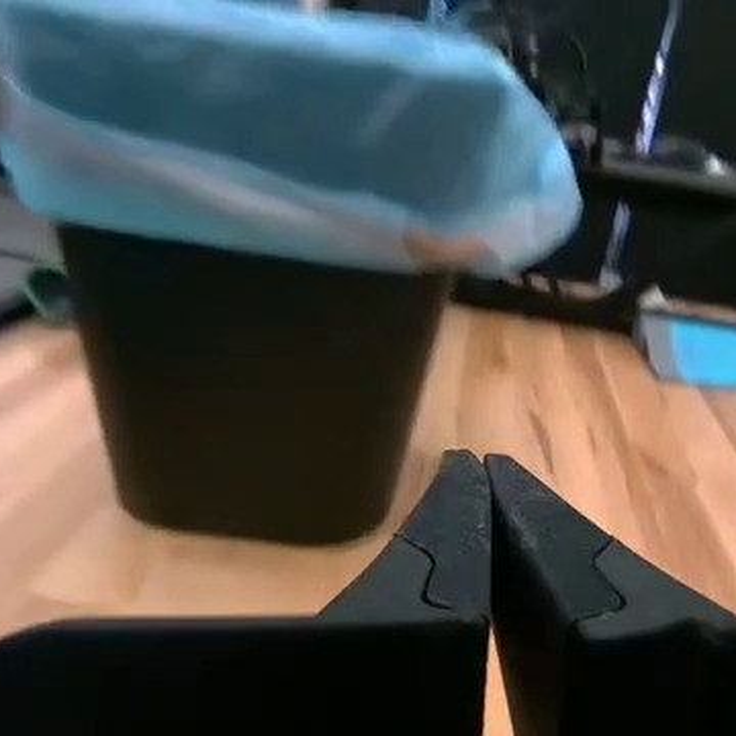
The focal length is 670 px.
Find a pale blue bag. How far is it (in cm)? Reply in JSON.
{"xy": [258, 129], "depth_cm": 23.9}
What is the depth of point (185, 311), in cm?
27.7
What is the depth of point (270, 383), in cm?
29.5
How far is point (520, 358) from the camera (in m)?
0.587
